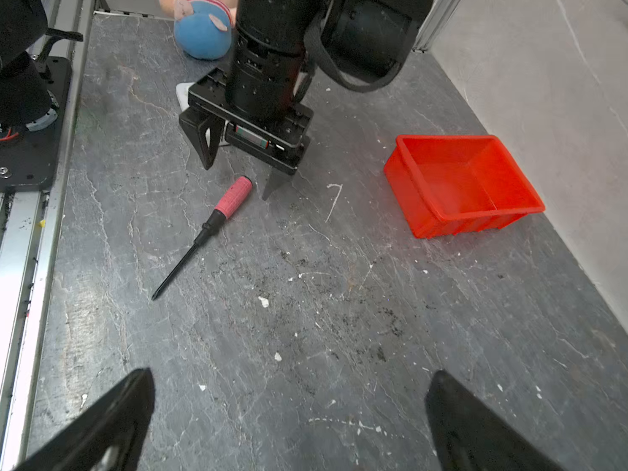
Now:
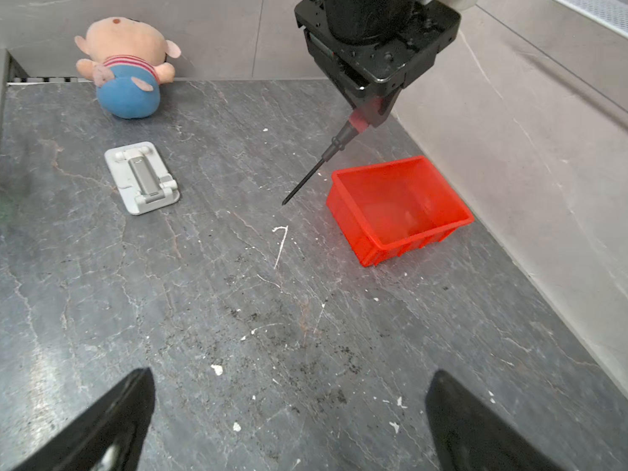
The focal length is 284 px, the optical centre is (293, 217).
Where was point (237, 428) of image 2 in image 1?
[278, 358]
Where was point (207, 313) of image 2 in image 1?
[258, 249]
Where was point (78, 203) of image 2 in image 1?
[149, 128]
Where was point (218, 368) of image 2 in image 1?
[265, 301]
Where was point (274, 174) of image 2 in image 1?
[333, 133]
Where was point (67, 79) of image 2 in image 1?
[145, 16]
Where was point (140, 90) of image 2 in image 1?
[216, 28]
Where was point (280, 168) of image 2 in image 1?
[340, 128]
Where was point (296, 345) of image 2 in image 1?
[341, 296]
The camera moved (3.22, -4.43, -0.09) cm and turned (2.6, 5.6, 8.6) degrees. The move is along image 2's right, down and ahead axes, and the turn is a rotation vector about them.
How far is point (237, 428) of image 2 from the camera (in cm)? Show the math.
Match in image 1: (278, 358)
Lens distortion: small, but non-square pixels can throw off triangulation
Estimated depth ≈ 27.0 cm
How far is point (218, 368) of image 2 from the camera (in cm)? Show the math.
Match in image 1: (265, 301)
Lens distortion: small, but non-square pixels can throw off triangulation
Estimated depth ≈ 29.4 cm
